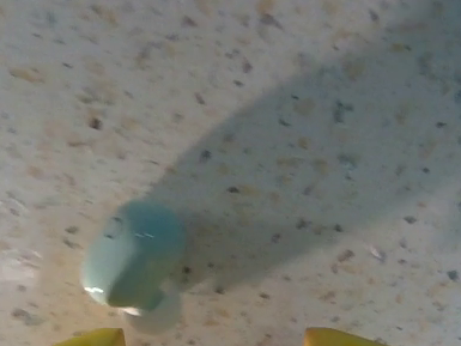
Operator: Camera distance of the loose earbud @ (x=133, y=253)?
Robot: about 8.2 cm
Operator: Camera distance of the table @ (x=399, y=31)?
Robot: about 8.9 cm
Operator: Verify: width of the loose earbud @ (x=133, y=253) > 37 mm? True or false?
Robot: false
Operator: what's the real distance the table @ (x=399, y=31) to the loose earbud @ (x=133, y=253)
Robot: about 6.5 cm
